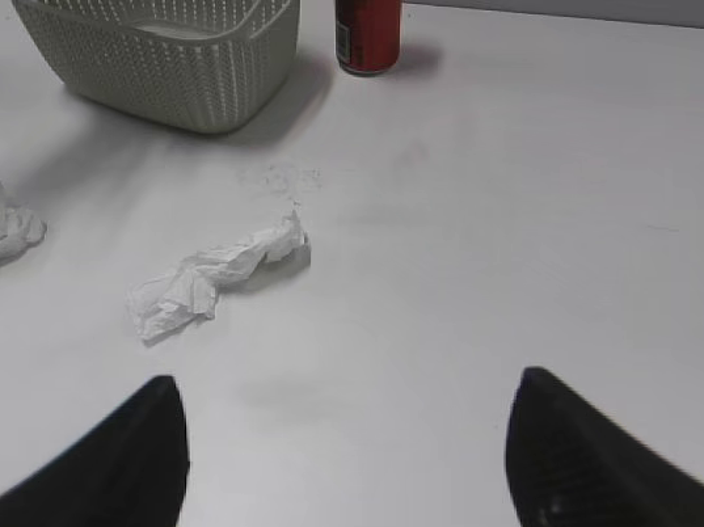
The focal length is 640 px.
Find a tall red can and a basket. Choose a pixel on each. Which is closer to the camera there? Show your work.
Tall red can: at (367, 22), depth ≈ 51.6 cm
Basket: at (189, 64), depth ≈ 44.1 cm
Depths: 44.1 < 51.6
Answer: basket
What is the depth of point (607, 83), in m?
0.541
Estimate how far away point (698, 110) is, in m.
0.516
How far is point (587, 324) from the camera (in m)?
0.387
